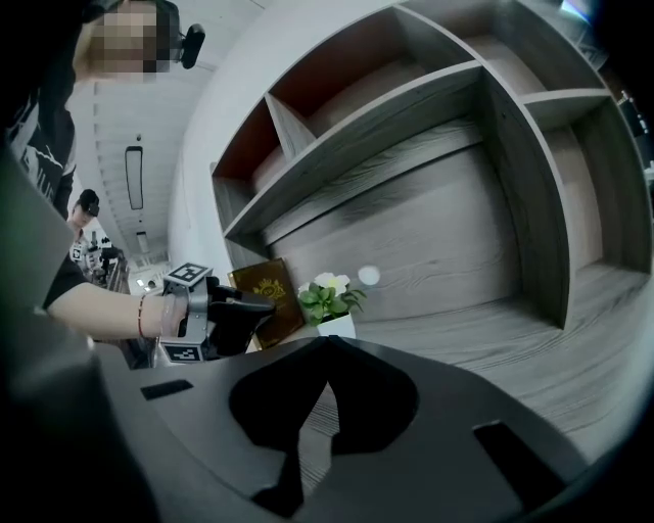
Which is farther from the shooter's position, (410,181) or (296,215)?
(296,215)

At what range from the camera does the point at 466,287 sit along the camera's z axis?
0.748ft

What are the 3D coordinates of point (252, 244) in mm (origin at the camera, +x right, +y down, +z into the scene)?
(-236, -53, 458)

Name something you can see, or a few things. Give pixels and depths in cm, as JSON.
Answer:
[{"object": "flowers", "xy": [330, 299], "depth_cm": 26.6}]

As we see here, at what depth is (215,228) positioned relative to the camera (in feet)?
2.445

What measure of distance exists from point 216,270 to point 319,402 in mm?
989

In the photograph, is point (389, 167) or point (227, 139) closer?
point (389, 167)

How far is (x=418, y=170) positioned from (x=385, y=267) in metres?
0.197

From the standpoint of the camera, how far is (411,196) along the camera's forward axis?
25.1 cm

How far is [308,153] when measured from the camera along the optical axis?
19.7 cm

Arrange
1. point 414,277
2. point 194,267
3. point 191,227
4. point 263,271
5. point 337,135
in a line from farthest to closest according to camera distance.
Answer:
point 191,227 → point 263,271 → point 414,277 → point 194,267 → point 337,135

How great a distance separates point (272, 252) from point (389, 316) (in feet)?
1.276

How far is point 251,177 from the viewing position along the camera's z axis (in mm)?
472

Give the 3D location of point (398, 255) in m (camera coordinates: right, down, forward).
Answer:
(0.140, -0.011, 0.290)

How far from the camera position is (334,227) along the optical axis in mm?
349

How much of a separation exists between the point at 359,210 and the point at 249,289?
323 mm

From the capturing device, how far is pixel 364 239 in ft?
1.048

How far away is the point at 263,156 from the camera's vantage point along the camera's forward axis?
40.8cm
